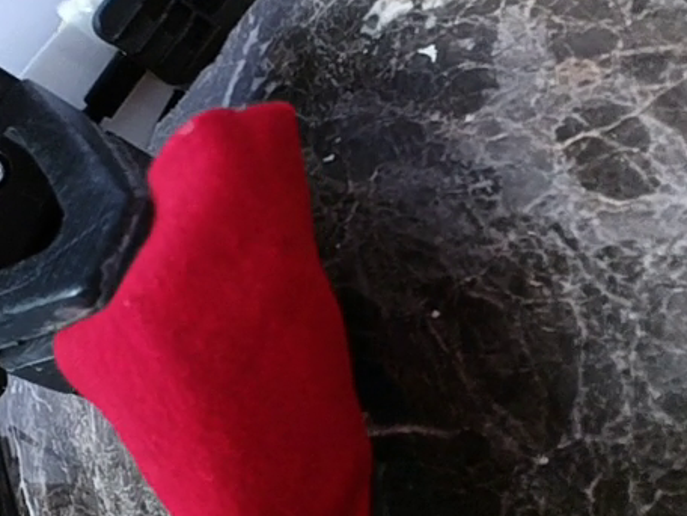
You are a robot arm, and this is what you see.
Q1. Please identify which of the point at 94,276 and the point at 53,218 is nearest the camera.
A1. point at 94,276

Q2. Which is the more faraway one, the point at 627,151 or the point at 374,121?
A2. point at 374,121

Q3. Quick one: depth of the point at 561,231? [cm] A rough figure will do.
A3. 8

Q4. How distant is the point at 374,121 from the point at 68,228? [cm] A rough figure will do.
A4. 7

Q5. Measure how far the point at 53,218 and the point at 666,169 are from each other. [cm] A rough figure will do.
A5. 12

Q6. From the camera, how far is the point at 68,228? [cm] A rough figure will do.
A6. 7

